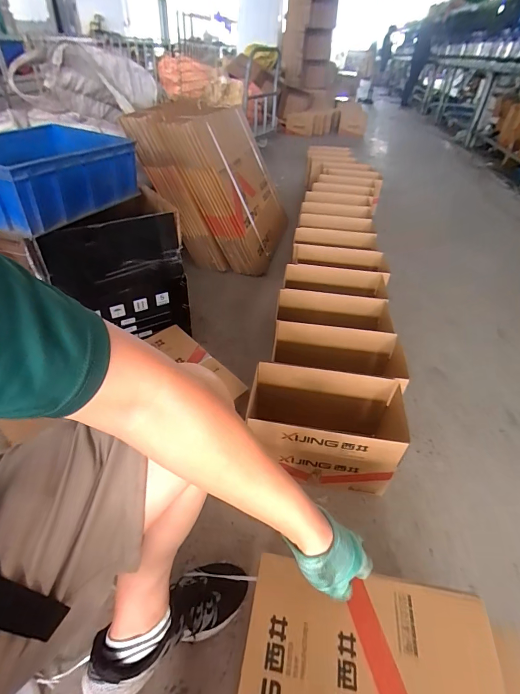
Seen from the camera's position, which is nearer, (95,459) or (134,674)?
(95,459)

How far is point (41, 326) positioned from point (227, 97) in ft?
6.230

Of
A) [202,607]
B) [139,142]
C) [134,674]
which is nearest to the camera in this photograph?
[134,674]

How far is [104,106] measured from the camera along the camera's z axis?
5.378 feet

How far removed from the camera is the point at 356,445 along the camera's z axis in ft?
2.458

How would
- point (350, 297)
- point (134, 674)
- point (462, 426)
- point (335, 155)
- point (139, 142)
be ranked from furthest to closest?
point (335, 155) → point (139, 142) → point (350, 297) → point (462, 426) → point (134, 674)

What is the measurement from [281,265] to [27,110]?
1.160m

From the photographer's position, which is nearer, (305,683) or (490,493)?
(305,683)

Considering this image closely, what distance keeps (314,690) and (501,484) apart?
72.6 cm

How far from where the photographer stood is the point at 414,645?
17.83 inches

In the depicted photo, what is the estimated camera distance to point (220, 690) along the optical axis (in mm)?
580

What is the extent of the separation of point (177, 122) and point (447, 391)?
129.5 centimetres

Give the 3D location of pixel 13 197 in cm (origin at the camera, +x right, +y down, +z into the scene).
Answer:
(-49.7, -30.1, 72.9)

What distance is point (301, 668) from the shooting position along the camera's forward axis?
433mm

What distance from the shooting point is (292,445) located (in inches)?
30.84

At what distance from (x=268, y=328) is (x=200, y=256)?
490mm

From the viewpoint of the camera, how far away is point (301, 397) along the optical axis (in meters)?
0.933

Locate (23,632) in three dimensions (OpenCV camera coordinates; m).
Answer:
(-0.217, 0.261, 0.331)

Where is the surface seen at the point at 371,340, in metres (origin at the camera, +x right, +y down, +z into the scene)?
(0.314, -0.017, 1.015)

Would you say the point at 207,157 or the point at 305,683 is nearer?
the point at 305,683

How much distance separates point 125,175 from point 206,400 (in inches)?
34.55

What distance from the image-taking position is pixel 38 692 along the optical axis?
1.880 feet

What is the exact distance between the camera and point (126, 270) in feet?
3.145
